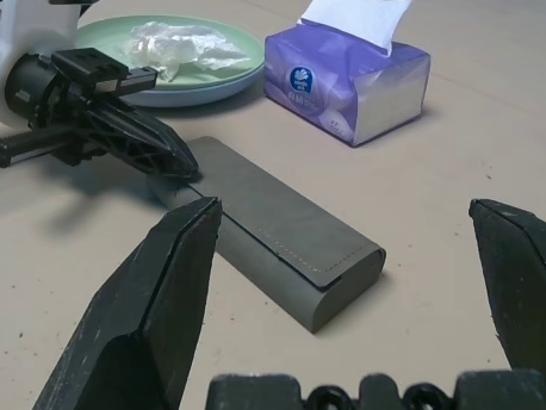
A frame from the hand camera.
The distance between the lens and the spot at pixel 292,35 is forty-one centimetres.
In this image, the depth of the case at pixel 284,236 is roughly twenty-five centimetres.
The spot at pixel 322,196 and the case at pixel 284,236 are eight centimetres apart.
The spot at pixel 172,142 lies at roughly twenty-eight centimetres from the camera.
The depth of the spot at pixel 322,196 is thirty-two centimetres.
